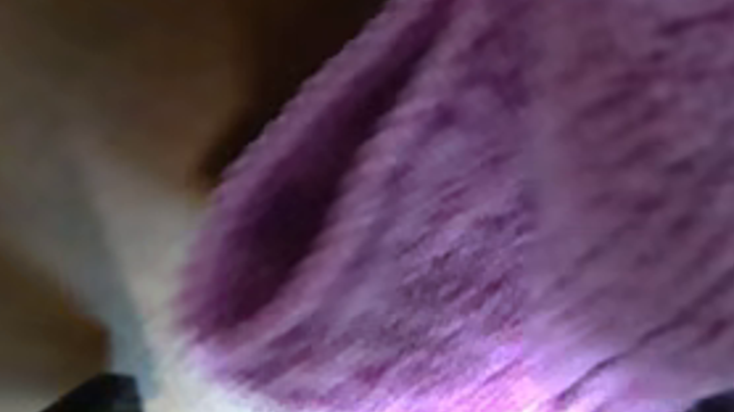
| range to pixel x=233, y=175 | 7.9 cm. |
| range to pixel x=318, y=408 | 9.0 cm. |
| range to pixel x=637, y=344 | 9.1 cm. |
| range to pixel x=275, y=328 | 8.2 cm. |
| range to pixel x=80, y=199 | 7.9 cm. |
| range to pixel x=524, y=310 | 8.8 cm. |
